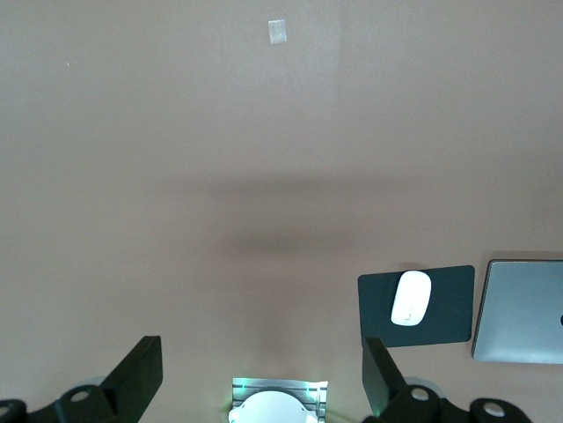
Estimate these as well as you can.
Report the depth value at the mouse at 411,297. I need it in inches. Approximately 23.7 in.
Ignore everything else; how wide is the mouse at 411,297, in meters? Around 0.061 m across.
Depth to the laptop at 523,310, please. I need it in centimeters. The laptop at 523,310 sits about 60.9 cm away.
